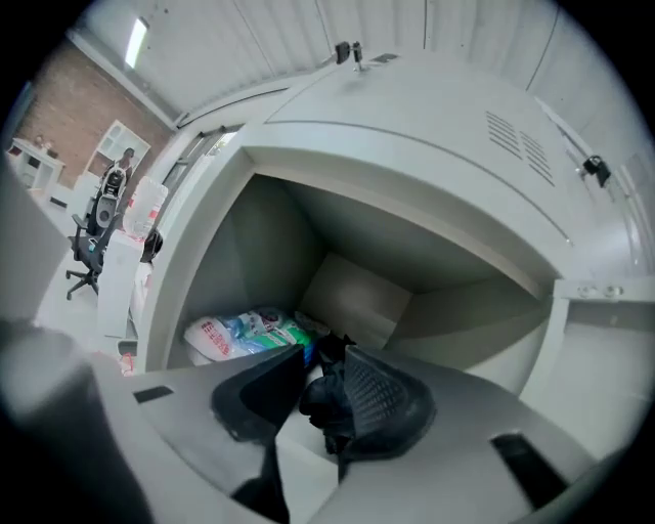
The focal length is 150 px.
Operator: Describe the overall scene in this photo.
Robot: A wide-angle view shows a gripper with black fingers reaching toward an open, pale compartment of a locker or cabinet. Colourful plastic-looking packaging lies inside on the left, and a dark item sits by the gripper's fingers. Behind on the left is a room with an office chair, white furniture and a brown surface.
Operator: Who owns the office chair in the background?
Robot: Can't tell from the photo.
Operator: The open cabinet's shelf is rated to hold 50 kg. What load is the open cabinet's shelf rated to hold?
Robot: The shelf is rated to hold 50 kg.
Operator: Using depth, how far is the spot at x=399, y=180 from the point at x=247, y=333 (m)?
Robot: 0.202
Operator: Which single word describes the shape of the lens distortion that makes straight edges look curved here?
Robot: Fisheye
